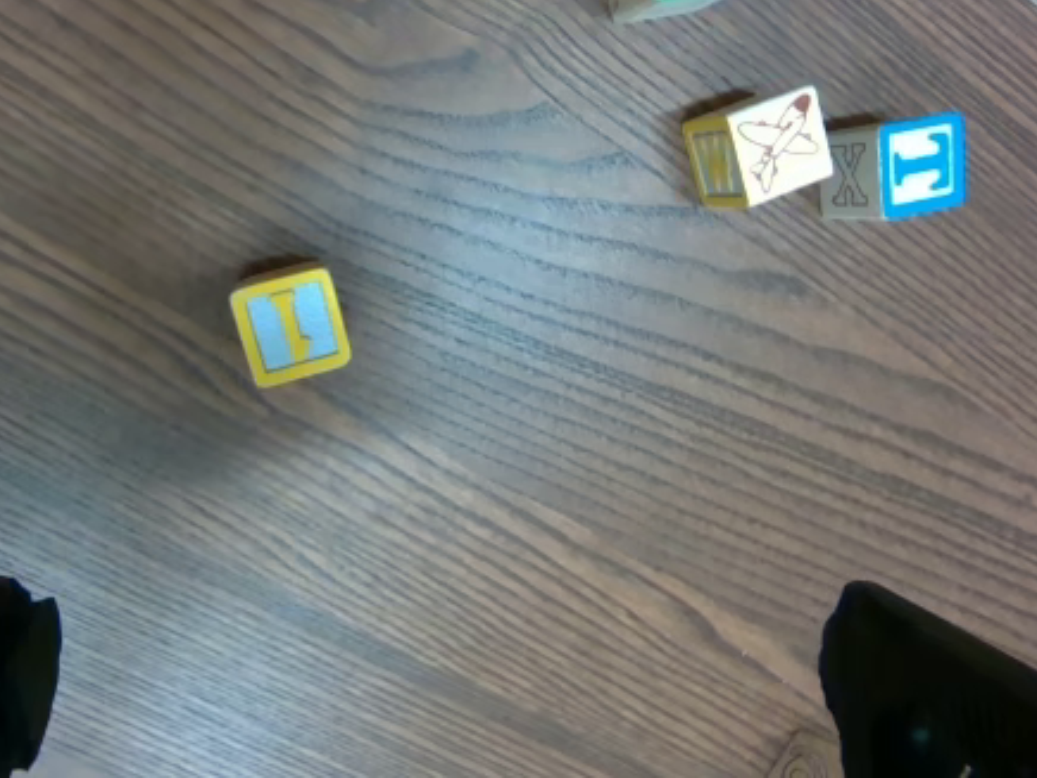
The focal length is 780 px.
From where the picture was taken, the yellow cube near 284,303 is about 22.4 cm away.
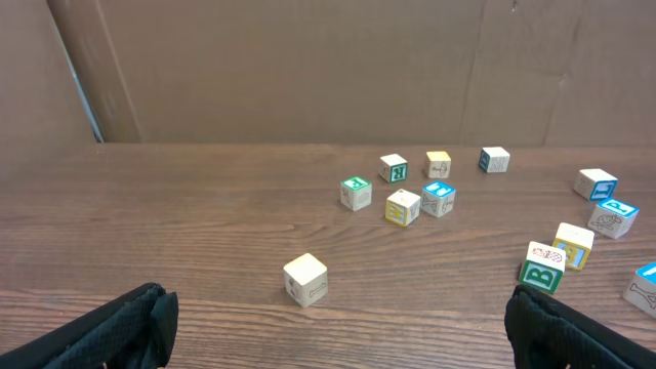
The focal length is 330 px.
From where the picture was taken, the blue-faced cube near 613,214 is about 36.0 cm away.
